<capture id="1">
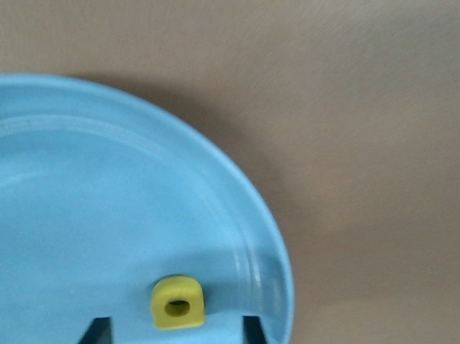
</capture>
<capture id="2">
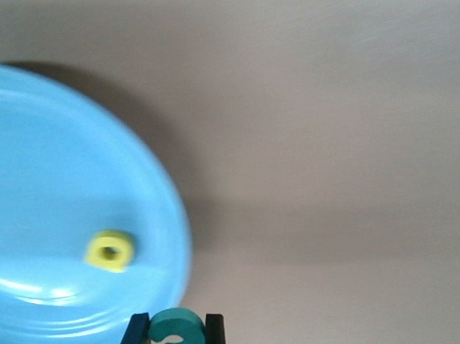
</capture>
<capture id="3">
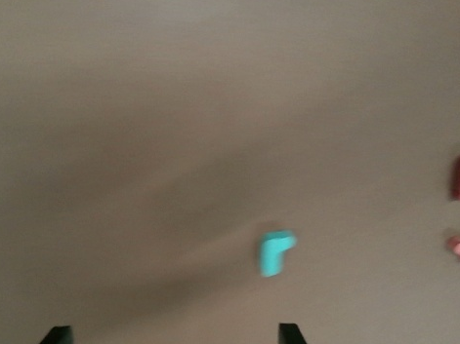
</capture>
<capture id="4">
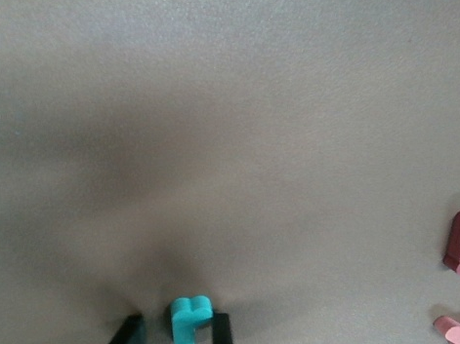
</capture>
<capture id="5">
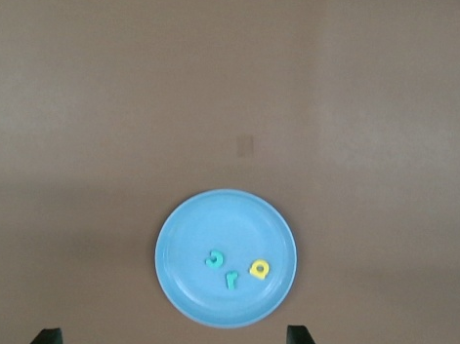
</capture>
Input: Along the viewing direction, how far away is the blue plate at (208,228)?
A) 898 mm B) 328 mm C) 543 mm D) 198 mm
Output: C)
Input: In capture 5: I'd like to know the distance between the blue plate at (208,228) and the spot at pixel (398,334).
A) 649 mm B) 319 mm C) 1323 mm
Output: B)
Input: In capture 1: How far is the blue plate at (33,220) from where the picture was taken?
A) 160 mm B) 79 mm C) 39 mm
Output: A)
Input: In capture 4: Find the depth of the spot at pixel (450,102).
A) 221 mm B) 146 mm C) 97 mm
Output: B)
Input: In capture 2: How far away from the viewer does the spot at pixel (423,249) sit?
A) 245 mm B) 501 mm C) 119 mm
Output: A)
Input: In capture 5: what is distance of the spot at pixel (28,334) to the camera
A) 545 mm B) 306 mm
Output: A)
